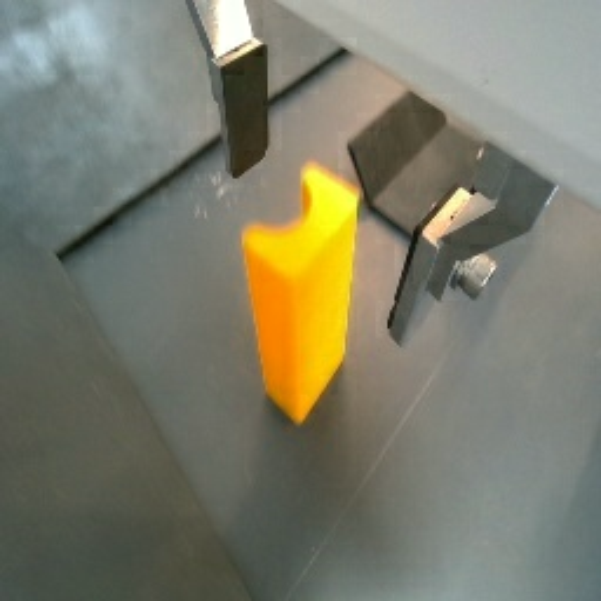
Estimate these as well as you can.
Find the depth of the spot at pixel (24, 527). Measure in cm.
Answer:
13.5 cm.
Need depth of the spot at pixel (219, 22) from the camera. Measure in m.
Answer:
0.121 m.
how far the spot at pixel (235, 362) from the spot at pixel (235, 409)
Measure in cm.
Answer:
2.5 cm.
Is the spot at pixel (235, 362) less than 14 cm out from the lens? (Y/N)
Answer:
N.
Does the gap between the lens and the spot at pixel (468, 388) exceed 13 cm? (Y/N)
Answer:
Y.
